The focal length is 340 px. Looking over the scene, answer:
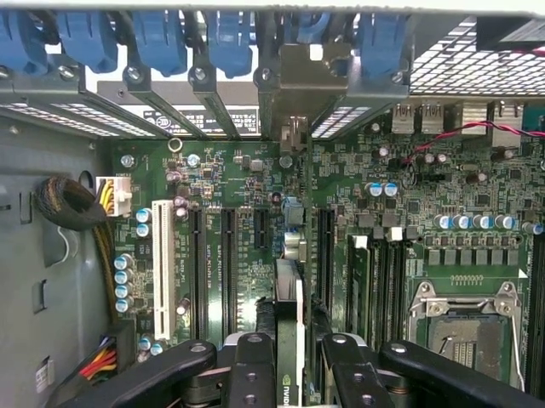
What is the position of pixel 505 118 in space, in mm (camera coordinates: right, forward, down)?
(131, 185, -50)

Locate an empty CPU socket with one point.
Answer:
(464,327)

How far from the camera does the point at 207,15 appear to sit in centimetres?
8.7

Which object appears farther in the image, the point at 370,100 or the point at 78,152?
the point at 78,152

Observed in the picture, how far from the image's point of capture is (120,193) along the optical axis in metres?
0.196

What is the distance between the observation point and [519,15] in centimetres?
6.6

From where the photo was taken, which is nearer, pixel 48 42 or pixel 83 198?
pixel 48 42

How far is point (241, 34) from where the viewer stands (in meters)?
0.090

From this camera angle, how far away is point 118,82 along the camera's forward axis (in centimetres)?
10.7

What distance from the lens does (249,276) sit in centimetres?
21.7

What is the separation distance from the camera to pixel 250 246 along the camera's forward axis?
0.216m

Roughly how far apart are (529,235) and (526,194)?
28mm

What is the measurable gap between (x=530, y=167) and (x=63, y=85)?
26.0 cm

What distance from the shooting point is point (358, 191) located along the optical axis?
0.215m

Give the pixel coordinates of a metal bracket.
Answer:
(294, 134)

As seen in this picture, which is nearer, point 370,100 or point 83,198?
point 370,100

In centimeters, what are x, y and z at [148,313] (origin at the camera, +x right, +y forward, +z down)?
(-8.0, 21.6, 6.8)

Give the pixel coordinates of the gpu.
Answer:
(288, 340)

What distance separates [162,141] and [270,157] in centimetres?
6.9

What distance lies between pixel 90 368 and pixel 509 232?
0.267 meters
